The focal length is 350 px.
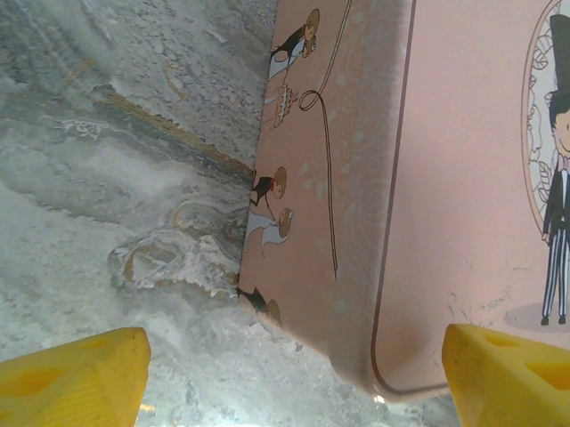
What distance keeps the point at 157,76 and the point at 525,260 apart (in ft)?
0.513

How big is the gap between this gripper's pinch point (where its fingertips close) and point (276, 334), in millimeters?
80

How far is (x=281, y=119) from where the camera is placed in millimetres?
145

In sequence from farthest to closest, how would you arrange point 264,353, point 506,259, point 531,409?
point 264,353 → point 506,259 → point 531,409

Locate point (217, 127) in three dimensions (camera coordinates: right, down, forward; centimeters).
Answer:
(-3.1, -3.8, 15.3)

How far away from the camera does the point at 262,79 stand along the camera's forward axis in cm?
16.4

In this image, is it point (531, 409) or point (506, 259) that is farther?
point (506, 259)

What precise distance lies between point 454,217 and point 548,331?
0.243 feet

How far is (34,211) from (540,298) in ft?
0.611

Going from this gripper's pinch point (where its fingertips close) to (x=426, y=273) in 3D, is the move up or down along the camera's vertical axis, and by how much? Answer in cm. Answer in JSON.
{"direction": "up", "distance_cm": 1.8}

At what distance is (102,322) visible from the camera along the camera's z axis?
130 millimetres

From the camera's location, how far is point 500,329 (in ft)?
0.385

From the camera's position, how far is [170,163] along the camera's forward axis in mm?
143

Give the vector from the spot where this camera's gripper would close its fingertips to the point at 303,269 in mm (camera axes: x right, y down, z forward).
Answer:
(3, -17, 23)

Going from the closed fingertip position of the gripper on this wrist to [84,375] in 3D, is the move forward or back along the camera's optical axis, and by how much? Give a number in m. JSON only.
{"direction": "back", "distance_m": 0.026}

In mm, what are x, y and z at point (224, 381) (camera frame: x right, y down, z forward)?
(-29, 75, 156)

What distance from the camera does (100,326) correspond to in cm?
13.0

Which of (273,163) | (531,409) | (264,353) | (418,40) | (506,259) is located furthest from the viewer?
(264,353)

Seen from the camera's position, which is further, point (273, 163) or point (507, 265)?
point (273, 163)

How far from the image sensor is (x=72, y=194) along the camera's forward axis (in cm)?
12.5

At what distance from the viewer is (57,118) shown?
0.122 meters

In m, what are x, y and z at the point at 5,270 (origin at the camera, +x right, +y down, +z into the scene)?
(-0.095, 0.019, 0.115)

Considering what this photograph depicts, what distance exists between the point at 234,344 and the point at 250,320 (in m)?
0.013

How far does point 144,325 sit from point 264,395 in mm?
69

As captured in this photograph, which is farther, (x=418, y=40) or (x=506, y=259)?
(x=506, y=259)

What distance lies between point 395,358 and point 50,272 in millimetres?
117

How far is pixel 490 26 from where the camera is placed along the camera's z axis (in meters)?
0.113
